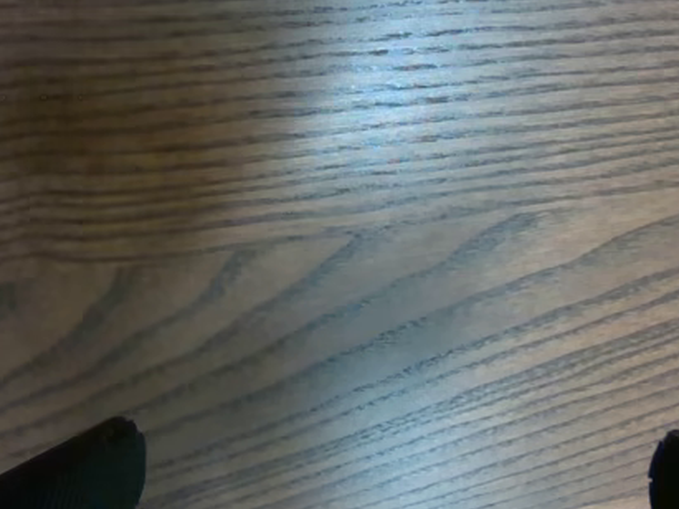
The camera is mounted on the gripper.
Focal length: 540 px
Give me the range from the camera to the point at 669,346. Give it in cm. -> The distance between the lens and the point at 669,346 is 17.6 centimetres.
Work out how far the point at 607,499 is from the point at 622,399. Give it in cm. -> As the crow flies, the point at 607,499 to the point at 622,399 is 4.4 centimetres.
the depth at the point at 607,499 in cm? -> The point at 607,499 has a depth from the camera of 19.3 centimetres.
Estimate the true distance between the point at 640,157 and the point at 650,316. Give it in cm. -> The point at 650,316 lies at a distance from the point at 640,157 of about 5.5 centimetres.
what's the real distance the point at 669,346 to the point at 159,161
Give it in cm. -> The point at 669,346 and the point at 159,161 are 17.5 centimetres apart.
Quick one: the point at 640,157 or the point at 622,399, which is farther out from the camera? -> Of the two, the point at 622,399 and the point at 640,157, the farther is the point at 622,399.
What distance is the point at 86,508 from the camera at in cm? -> The estimated depth of the point at 86,508 from the camera is 8.4 centimetres.
